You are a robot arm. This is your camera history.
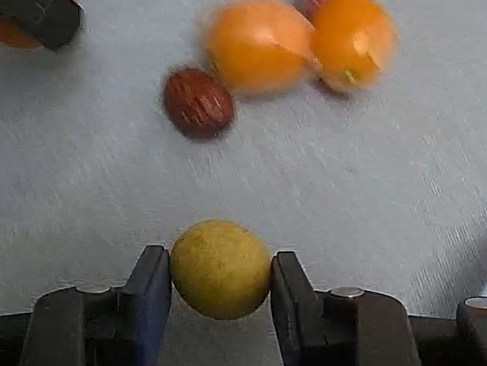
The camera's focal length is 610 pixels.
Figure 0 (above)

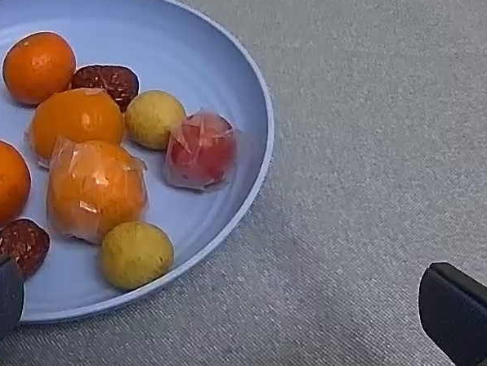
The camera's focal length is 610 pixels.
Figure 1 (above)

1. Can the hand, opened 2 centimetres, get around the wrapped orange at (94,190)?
no
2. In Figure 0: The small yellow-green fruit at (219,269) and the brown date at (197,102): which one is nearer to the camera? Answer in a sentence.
Looking at the small yellow-green fruit at (219,269) and the brown date at (197,102), the camera sits closer to the small yellow-green fruit.
